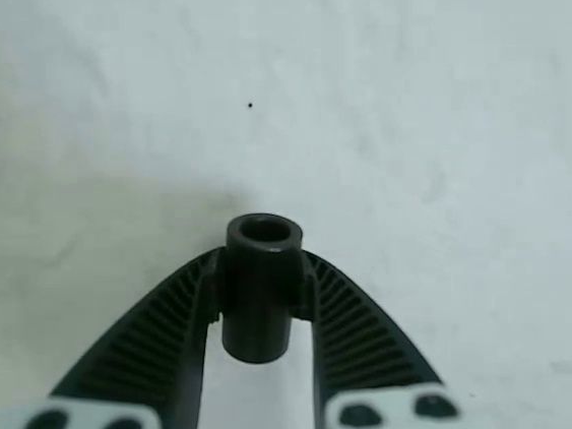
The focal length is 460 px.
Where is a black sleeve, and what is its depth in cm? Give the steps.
Position in the image: (263, 295)
Opposite edges: (266, 213), (266, 362)
Apparent size = 362 - 213 = 149 px
True size ~ 4.1 cm
Distance = focal length * true size / apparent size = 460 * 4.1 / 149 = 12.7 cm
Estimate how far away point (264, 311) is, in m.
0.120
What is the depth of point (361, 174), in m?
0.130
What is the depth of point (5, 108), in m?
0.122
